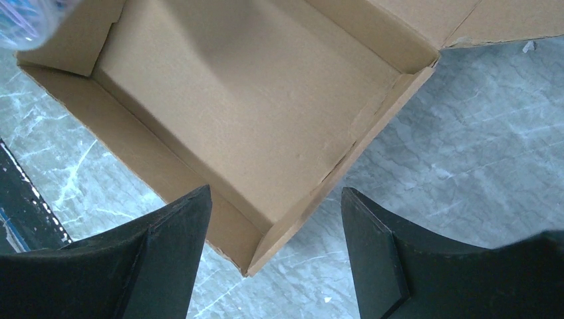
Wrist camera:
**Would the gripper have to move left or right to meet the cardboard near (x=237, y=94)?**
left

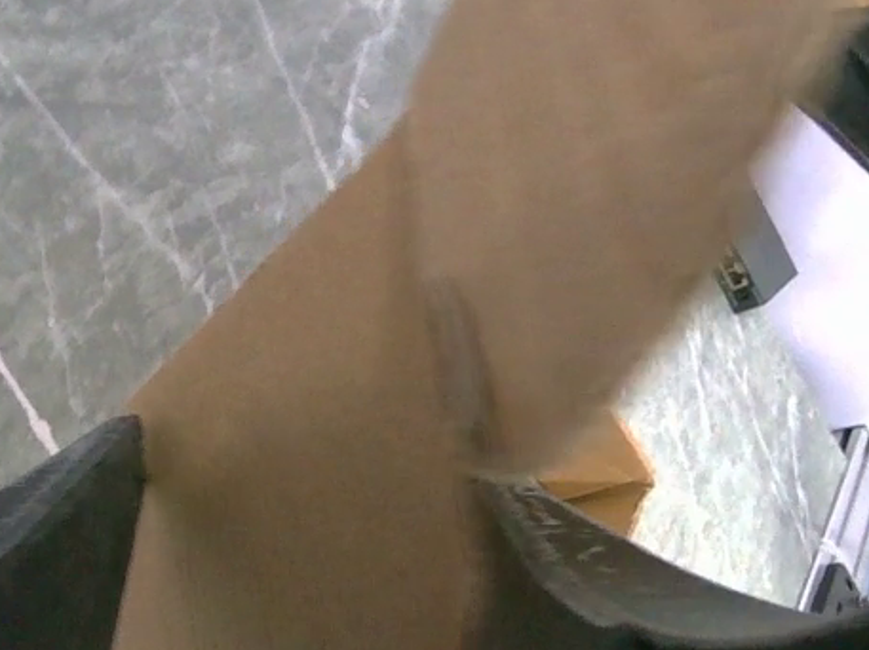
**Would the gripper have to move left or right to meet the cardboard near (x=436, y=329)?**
right

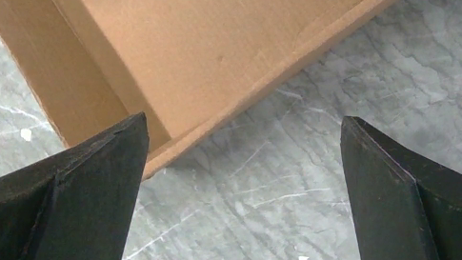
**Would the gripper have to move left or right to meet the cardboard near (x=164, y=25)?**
left

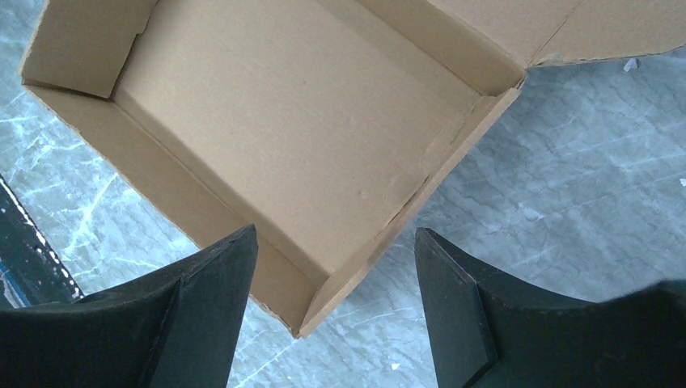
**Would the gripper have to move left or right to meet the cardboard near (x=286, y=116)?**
left

